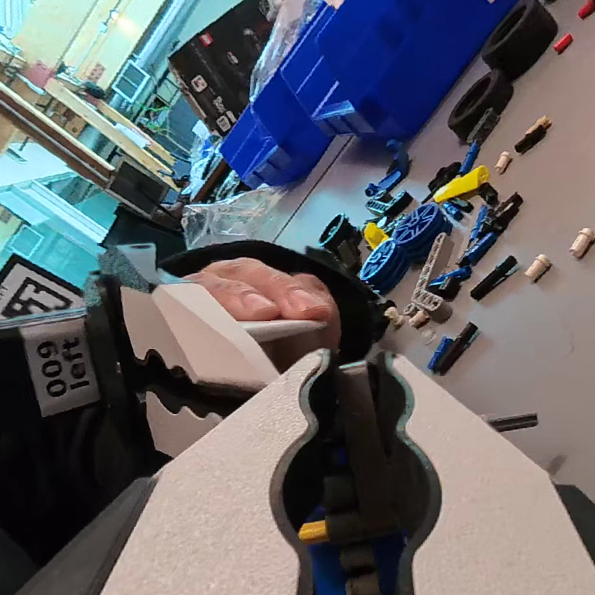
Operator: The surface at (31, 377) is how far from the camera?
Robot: around 269 mm
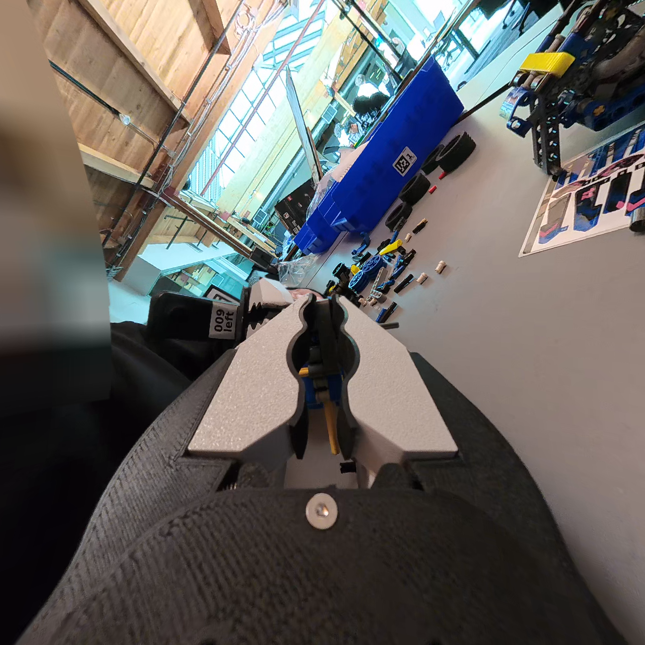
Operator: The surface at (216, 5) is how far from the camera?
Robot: around 3449 mm
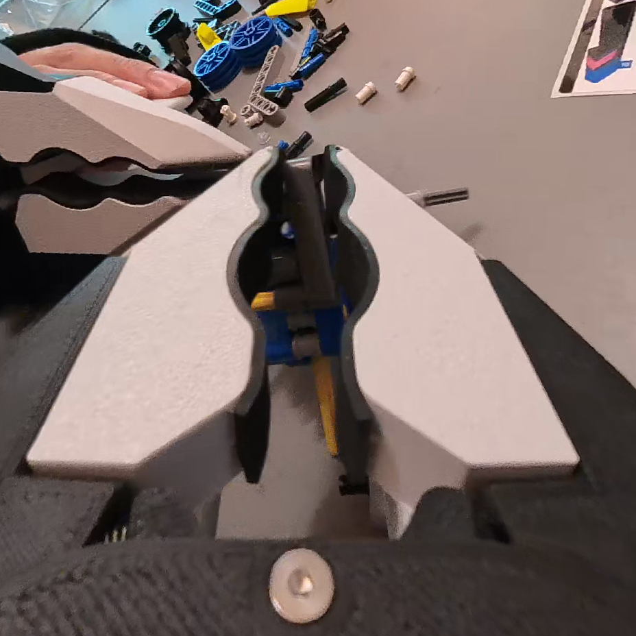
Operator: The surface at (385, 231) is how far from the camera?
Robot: around 100 mm
